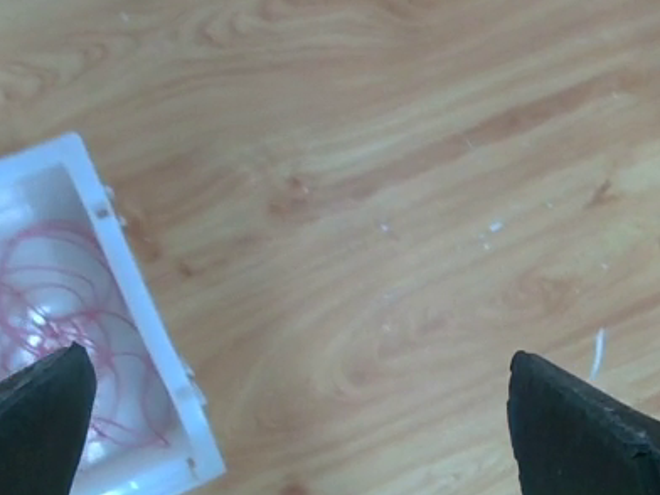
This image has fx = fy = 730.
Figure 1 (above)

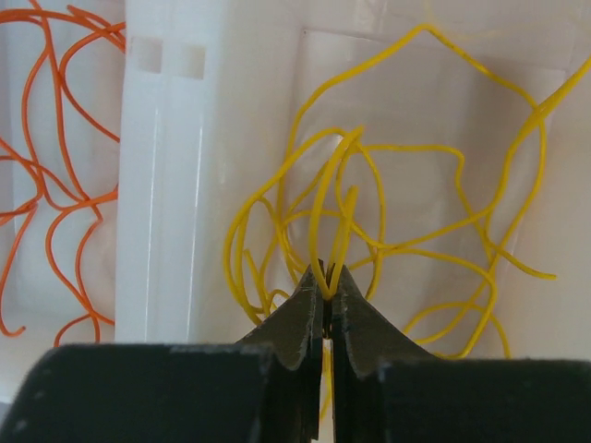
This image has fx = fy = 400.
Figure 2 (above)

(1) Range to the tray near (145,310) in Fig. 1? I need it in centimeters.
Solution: 31.7 centimetres
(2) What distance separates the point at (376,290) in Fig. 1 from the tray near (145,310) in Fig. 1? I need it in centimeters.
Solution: 15.3 centimetres
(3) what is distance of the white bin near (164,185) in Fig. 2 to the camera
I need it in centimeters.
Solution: 9.1 centimetres
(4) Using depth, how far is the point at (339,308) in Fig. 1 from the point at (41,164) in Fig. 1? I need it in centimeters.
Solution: 18.6 centimetres
